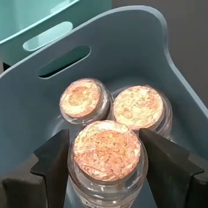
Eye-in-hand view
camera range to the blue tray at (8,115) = 151 millimeters
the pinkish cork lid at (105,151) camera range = 85 millimeters
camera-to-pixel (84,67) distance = 158 millimeters
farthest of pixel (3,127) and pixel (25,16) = pixel (25,16)
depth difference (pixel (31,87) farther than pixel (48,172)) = 91 millimeters
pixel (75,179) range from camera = 85 millimeters
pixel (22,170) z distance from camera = 58 millimeters
